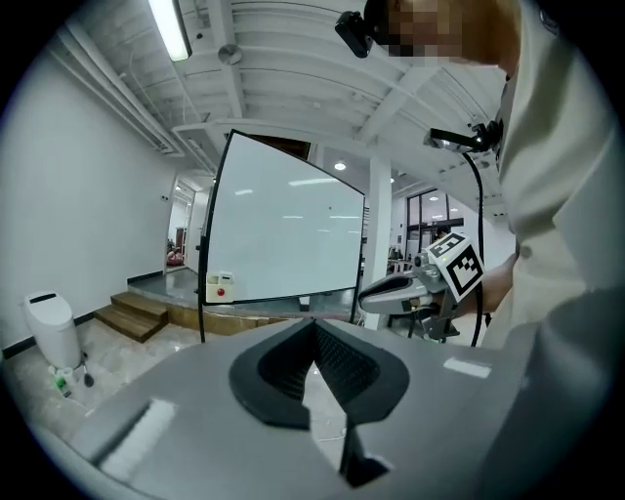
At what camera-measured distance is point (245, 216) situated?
69.5 cm

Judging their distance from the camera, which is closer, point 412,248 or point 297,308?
point 297,308

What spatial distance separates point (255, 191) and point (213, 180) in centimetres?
352.2

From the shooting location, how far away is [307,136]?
176.1 cm

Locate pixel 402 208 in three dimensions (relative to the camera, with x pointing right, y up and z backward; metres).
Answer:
(4.665, 2.020, -6.748)

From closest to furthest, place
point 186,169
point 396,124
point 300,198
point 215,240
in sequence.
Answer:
point 215,240 < point 300,198 < point 396,124 < point 186,169

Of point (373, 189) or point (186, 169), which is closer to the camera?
point (373, 189)

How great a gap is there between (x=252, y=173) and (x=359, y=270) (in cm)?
118.3

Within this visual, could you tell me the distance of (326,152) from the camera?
9.028 feet

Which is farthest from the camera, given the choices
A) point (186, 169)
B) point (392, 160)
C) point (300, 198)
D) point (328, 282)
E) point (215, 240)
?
point (186, 169)

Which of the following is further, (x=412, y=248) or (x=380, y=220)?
(x=412, y=248)

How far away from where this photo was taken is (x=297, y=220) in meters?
0.893

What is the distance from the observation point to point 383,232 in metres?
1.854

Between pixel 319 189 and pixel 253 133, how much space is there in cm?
167.2

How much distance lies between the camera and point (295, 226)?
0.886 meters

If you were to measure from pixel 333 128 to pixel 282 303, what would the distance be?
2617 millimetres

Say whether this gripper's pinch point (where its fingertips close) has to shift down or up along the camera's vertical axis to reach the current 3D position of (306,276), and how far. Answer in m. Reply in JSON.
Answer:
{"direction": "down", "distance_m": 0.139}

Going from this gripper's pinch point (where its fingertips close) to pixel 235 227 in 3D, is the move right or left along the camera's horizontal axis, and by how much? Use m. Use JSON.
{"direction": "left", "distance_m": 0.378}

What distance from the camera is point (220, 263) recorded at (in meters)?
0.630

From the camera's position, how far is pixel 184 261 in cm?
311.7

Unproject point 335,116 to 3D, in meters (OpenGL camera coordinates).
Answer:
(0.321, 1.795, -1.610)

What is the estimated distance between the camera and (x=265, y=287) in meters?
0.778

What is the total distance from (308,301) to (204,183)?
12.397ft

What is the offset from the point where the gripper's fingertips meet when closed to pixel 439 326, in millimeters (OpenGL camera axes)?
(200, -76, -68)

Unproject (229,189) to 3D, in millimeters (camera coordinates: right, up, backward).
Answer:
(-398, 281, -636)

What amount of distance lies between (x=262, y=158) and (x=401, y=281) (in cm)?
85.6

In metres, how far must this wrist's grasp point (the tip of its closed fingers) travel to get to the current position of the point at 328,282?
1.018
